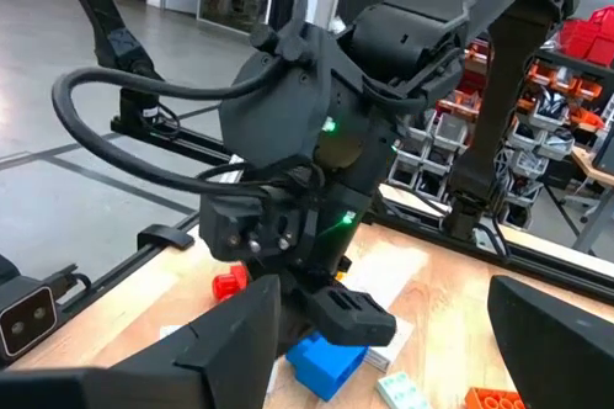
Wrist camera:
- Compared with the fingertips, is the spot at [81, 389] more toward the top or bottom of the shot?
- Bottom.
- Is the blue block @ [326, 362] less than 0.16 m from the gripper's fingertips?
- No.
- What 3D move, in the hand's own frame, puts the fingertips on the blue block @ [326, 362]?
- 0.030 m left; 0.181 m down; 0.188 m forward.
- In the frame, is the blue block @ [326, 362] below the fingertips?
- Yes.
